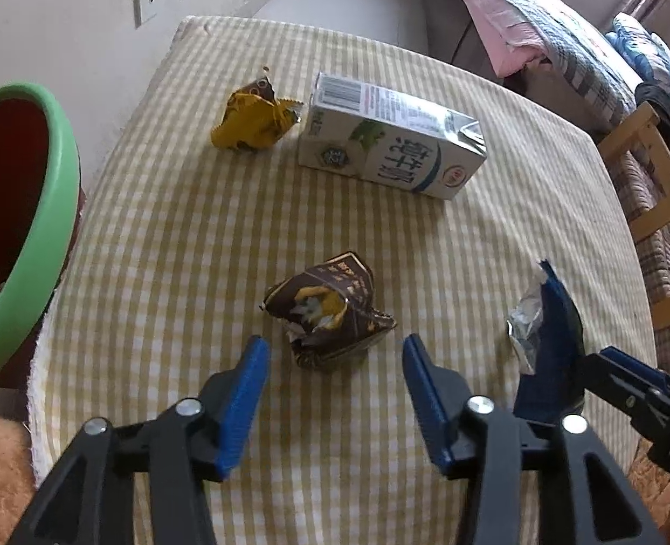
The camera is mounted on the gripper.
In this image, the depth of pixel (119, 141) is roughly 7.1 inches.
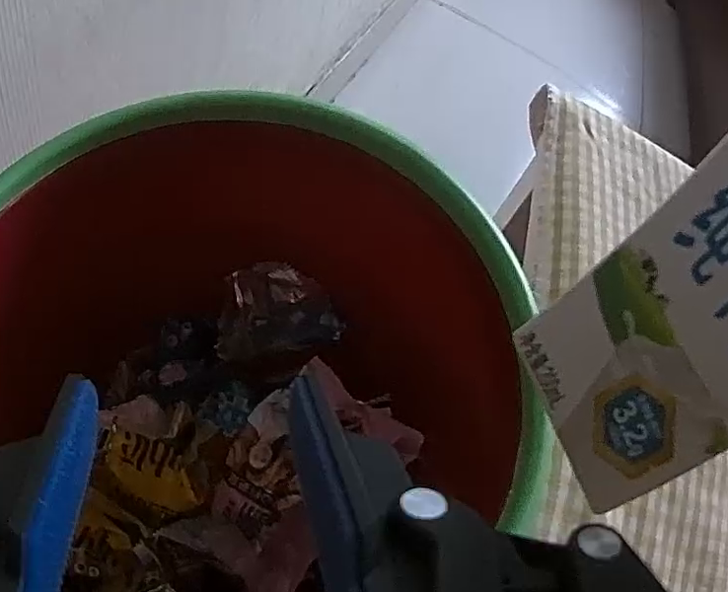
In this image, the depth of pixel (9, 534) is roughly 2.7 inches.
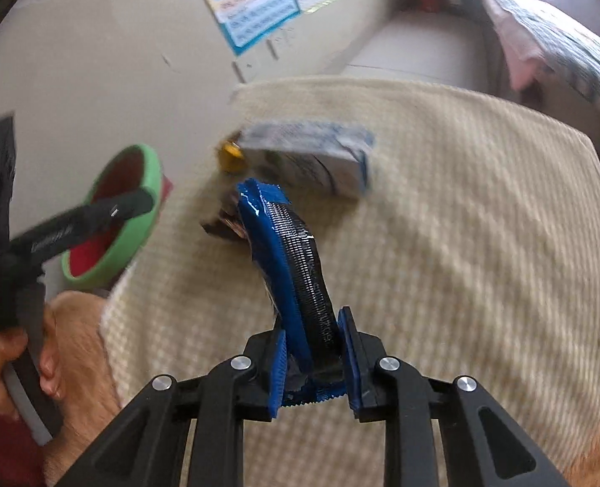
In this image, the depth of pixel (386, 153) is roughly 8.8 inches.
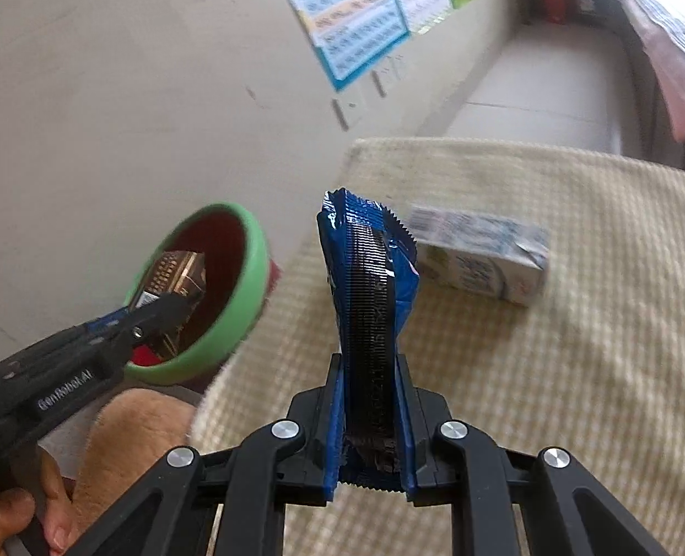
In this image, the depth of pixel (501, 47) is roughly 52.5 inches.
